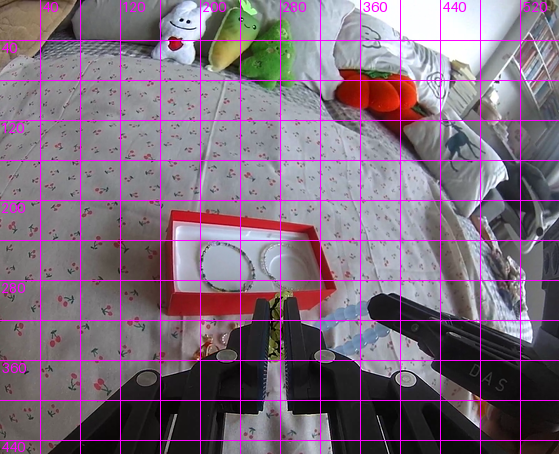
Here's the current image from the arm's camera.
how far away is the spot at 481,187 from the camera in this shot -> About 71 centimetres from the camera.
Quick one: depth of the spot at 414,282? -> Approximately 45 centimetres.
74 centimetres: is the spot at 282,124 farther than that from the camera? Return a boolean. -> False
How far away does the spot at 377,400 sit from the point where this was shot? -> Its depth is about 6 centimetres.
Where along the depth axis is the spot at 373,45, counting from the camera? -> The depth is 78 centimetres.
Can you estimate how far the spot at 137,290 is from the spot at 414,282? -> Best guess: 46 centimetres.
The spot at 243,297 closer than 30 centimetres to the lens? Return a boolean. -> True
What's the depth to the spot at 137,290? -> Approximately 23 centimetres.
